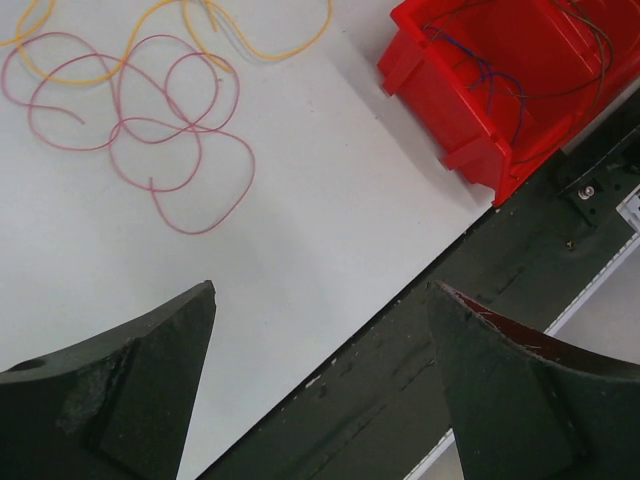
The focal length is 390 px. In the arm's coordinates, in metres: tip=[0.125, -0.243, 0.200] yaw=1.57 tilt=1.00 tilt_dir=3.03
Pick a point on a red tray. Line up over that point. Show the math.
Red tray: pixel (530, 40)
Spot straight below the gripper: (282, 288)
Gap right in the image: about 0.214 m
Gap up in the image: about 0.217 m
Image right, in the arm's axes = (cos(yaw), sin(yaw)) = (cos(1.57), sin(1.57)) = (0.001, 1.000)
Image up, in the arm's axes = (-sin(yaw), cos(yaw)) = (-1.000, 0.001)
Move = gap right * image right + gap up * image up = 0.214 * (0.001, 1.000) + 0.217 * (-1.000, 0.001) = (-0.217, 0.214) m
Target = tip + move = (0.125, -0.243) + (-0.217, 0.214) = (-0.092, -0.029) m
Distance to move = sqrt((-0.217)^2 + 0.214^2) = 0.305 m
Lined up already (within 0.02 m)? 0.305 >= 0.02, so no
